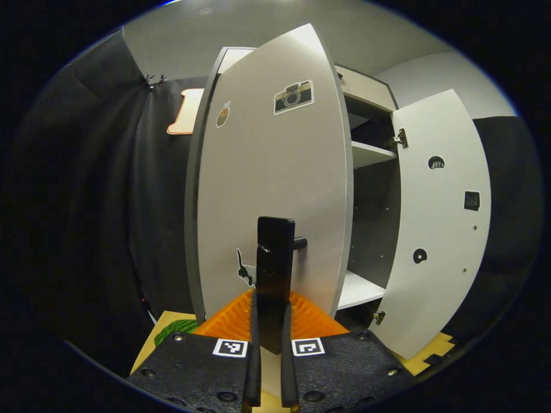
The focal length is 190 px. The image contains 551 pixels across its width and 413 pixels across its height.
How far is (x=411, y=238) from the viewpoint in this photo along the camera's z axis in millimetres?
345

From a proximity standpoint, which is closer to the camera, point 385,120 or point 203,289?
point 203,289

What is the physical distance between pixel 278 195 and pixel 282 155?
0.040 metres

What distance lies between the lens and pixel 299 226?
140 millimetres

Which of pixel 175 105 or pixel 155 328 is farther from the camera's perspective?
pixel 175 105

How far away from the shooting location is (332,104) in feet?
0.406

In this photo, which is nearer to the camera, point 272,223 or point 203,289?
point 272,223

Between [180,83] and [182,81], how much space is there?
21 millimetres

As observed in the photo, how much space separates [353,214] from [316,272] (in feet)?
1.858

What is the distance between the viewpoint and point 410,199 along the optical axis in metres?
0.356

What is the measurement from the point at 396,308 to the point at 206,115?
0.674 meters

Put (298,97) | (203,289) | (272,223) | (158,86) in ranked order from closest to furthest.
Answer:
(272,223)
(298,97)
(203,289)
(158,86)

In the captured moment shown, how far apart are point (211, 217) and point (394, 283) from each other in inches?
18.89

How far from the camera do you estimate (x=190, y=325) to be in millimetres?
430

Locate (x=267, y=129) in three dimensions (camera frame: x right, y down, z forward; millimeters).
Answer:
(-7, -88, 169)

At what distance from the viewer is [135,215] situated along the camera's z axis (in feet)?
1.992

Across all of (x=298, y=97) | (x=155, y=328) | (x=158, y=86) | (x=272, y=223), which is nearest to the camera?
(x=272, y=223)

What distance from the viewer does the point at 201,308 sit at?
0.905ft

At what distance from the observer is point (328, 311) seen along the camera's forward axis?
0.112 m

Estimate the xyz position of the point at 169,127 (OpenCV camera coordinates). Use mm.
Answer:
(-451, -391, 622)

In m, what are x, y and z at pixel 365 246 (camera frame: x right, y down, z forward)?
(0.303, 0.151, 0.547)

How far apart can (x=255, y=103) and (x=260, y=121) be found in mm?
38

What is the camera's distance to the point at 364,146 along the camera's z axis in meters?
0.387
